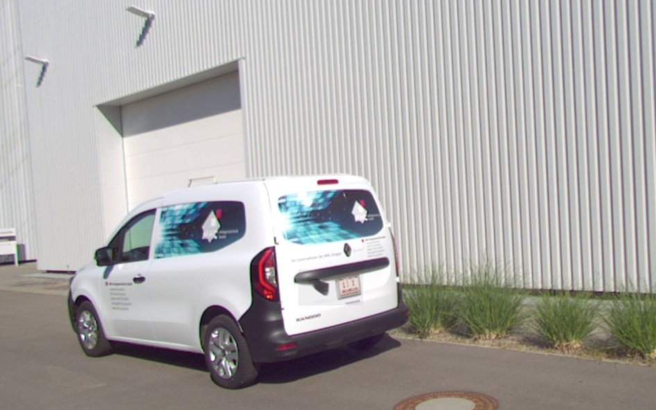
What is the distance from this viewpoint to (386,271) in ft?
21.1

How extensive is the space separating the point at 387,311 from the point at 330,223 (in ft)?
3.16

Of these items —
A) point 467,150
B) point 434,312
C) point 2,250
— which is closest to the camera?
point 434,312

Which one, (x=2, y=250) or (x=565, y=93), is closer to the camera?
(x=565, y=93)

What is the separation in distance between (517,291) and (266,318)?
2.75 meters

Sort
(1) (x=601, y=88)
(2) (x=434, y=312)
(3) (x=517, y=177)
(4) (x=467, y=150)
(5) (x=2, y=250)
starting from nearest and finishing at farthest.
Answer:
(2) (x=434, y=312)
(1) (x=601, y=88)
(3) (x=517, y=177)
(4) (x=467, y=150)
(5) (x=2, y=250)

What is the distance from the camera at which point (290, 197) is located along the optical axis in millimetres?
5896

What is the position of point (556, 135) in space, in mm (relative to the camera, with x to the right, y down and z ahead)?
(3004, -889, 8806)

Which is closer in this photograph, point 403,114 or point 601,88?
point 601,88

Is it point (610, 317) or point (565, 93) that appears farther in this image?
point (565, 93)

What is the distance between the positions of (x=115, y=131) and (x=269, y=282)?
14.5 metres

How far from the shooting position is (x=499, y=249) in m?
9.52

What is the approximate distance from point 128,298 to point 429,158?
5.05 meters

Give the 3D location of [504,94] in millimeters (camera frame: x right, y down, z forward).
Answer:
(2449, -1473, 9354)

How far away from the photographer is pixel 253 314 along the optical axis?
18.7 ft

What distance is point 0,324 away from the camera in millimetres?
11576

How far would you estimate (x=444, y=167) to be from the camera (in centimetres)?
1020

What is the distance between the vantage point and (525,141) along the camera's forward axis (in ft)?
30.0

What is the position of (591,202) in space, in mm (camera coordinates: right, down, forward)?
(3350, -32, 8472)

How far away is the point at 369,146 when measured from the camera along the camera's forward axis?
1135cm

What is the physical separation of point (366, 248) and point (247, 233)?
1.09m

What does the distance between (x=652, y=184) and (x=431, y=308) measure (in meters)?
3.10

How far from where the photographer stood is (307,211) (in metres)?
5.93
